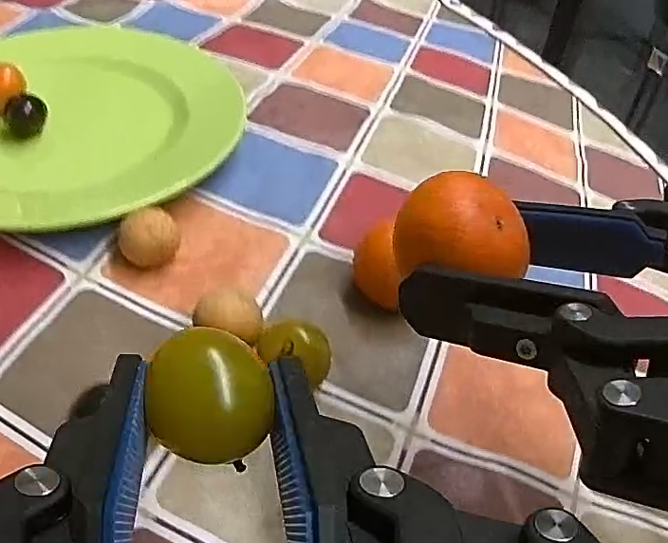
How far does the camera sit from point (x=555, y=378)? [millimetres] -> 115 millimetres
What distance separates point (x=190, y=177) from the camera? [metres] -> 0.271 metres
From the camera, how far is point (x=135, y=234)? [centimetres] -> 23.8 centimetres
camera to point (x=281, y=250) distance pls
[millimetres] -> 277 millimetres
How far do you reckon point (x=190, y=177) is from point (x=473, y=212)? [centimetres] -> 16.3 centimetres
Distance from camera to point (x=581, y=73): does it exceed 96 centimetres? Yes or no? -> yes
